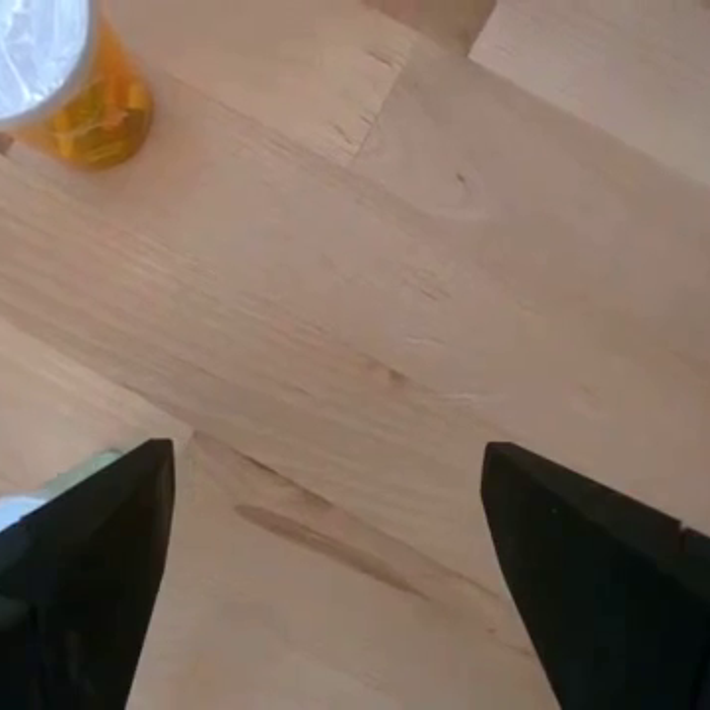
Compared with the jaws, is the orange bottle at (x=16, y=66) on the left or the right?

Left.

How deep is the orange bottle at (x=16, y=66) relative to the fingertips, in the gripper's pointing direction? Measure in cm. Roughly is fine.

5 centimeters.

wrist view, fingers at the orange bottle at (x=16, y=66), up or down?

Up.

